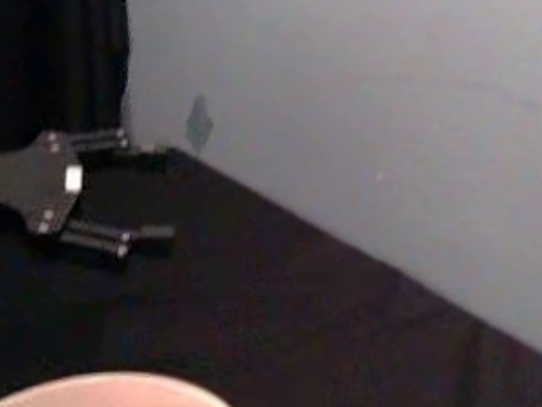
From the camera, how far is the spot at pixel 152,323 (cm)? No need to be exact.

55 cm

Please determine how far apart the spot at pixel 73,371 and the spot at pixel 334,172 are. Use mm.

313 mm

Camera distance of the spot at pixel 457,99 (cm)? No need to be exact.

55 cm

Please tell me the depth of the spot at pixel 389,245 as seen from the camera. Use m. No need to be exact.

0.65 m

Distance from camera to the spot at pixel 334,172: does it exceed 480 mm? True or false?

True

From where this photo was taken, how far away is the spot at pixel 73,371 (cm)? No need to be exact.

49 cm

